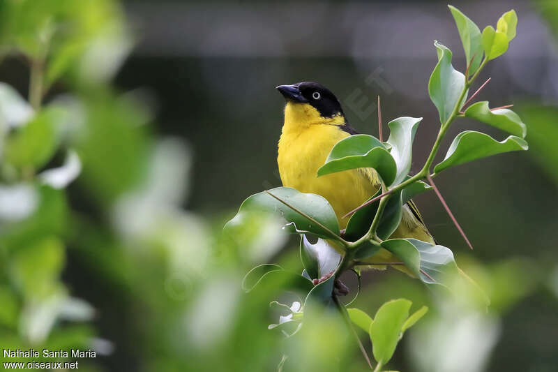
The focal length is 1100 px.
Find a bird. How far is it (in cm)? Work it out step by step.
Pixel: (314, 150)
Edges: (276, 87), (407, 273)
Size in the image = sqrt((407 - 276)^2 + (273 - 87)^2) = 228 px
Actual size ≈ 11.0 cm
Depth = focal length * actual size / size in the image = 1100 * 11.0 / 228 = 53.1 cm
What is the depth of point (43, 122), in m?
0.324
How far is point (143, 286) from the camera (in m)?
0.256
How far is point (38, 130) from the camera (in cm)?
32.4
